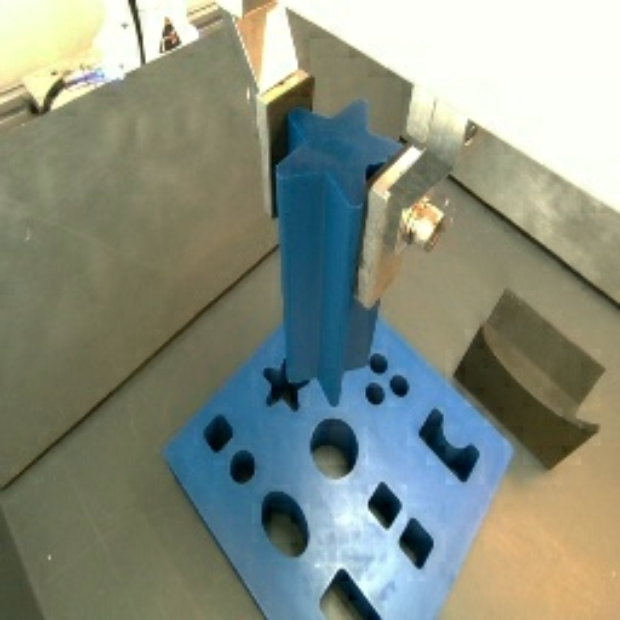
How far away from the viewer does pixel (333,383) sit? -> ~16.7cm
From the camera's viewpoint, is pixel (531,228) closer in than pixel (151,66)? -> Nope
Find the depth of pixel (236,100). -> ~46.7cm
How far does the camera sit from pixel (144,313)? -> ~41.9cm
